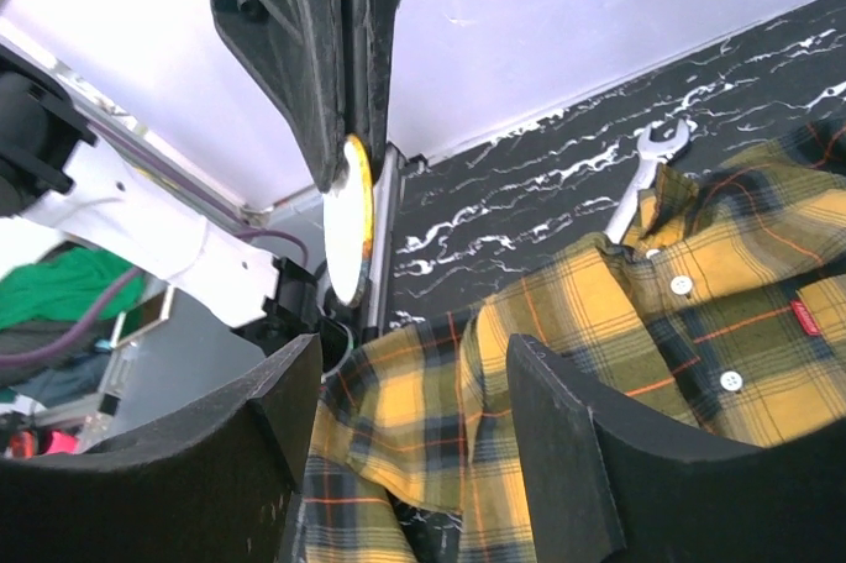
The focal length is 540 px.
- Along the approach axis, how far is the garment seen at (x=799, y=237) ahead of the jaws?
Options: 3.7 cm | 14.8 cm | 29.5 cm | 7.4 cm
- 14.8 cm
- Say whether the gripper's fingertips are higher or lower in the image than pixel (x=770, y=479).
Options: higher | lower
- higher
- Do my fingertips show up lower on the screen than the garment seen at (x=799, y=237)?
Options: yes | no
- yes
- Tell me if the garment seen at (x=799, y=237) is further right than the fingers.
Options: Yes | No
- Yes
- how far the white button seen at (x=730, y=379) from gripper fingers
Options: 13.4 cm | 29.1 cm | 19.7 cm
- 29.1 cm
